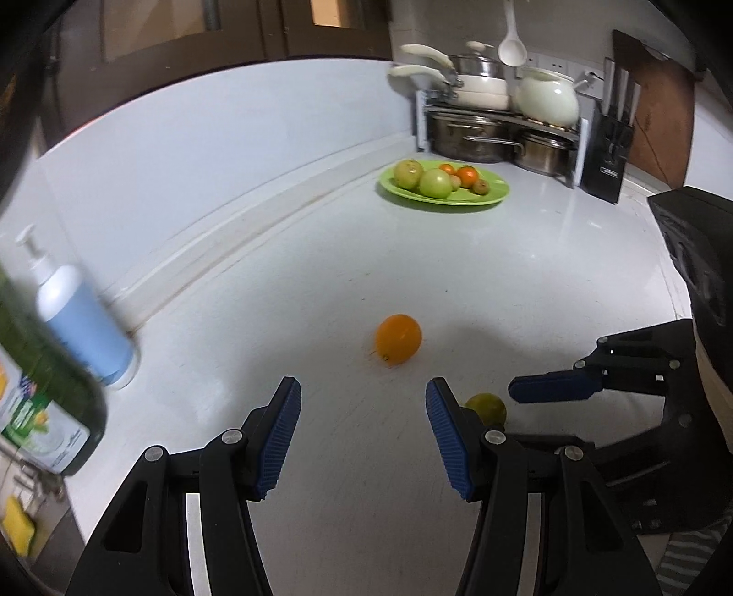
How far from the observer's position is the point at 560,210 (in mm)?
375

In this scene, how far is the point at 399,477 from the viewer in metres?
0.147

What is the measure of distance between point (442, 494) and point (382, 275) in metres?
0.207

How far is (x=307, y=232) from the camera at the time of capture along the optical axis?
0.364 meters

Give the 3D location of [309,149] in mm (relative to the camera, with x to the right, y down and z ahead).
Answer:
(-89, -267, 402)

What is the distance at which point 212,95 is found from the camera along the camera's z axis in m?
0.233

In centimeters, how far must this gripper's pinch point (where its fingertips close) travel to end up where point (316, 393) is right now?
7.7

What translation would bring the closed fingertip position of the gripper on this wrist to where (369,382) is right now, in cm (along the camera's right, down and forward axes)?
(0.4, 1.6, 6.8)

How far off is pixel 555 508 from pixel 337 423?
149mm

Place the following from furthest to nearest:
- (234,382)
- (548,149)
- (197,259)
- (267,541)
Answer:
(548,149), (197,259), (234,382), (267,541)

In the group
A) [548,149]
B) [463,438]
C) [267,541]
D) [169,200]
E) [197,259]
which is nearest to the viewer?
[463,438]

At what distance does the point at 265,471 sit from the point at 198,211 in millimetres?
342

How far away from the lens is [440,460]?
15.2 cm

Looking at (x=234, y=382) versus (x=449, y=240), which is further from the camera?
(x=449, y=240)

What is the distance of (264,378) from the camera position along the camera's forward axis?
0.682 ft

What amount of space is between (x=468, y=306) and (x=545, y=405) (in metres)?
0.112

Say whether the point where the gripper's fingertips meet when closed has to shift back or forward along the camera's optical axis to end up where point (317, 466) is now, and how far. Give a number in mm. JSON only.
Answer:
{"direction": "forward", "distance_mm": 26}

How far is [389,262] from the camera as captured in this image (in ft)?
0.976

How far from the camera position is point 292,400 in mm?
107

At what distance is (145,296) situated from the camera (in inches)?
10.42

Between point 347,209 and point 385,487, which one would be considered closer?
point 385,487

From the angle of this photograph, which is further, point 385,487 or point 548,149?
point 548,149

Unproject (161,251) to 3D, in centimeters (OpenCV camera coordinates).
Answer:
(-24.9, -7.4, 27.6)

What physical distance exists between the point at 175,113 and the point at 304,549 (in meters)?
0.421

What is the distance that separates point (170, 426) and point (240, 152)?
336mm

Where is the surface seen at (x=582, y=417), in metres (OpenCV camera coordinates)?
(0.161, 0.078, 0.150)

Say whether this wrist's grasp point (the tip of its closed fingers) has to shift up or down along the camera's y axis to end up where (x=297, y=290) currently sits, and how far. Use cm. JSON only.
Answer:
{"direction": "up", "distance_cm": 5.6}
